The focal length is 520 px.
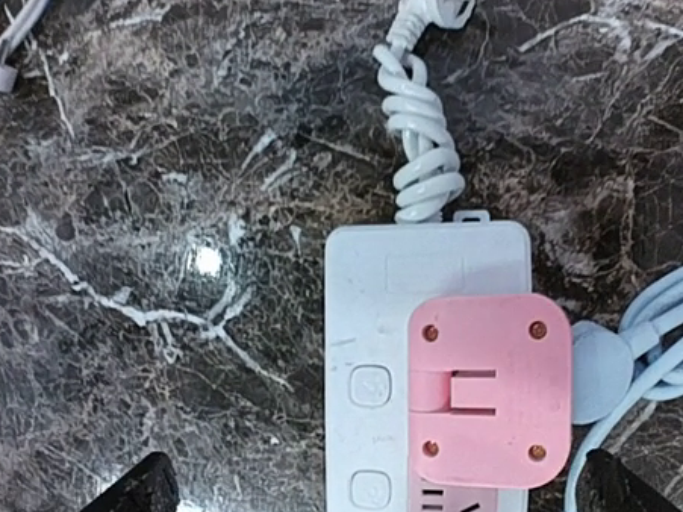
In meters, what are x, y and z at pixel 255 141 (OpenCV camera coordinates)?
(-0.043, -0.055, 0.247)

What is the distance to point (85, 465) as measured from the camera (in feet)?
0.841

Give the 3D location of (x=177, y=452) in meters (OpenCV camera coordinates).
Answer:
(-0.083, 0.099, 0.242)

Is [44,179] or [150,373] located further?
[44,179]

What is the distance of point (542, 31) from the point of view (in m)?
0.217

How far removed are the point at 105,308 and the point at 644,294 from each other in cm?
26.3

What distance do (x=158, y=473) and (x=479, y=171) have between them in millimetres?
177

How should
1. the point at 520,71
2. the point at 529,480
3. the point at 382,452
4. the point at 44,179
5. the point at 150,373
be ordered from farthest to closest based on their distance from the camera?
the point at 44,179 > the point at 150,373 > the point at 520,71 > the point at 382,452 > the point at 529,480

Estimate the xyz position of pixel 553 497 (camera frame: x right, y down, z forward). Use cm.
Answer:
(8.9, 10.6, 19.5)

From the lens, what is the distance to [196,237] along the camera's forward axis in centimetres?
25.0

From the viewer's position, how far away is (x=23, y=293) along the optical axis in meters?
0.279

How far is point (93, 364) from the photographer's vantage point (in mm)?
260

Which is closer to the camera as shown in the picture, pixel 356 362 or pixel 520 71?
pixel 356 362

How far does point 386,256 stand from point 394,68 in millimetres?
82

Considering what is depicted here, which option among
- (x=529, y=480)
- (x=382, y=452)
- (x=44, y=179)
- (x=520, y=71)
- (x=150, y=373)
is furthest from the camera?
(x=44, y=179)

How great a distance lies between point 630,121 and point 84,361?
0.304 m

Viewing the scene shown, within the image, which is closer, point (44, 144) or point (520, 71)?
point (520, 71)

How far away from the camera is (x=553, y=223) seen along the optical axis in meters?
0.208

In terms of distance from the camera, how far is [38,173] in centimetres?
28.6

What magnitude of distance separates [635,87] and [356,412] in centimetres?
18.8

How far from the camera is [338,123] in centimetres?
23.7

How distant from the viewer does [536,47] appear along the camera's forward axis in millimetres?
216

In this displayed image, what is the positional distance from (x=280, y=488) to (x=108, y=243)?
156 mm
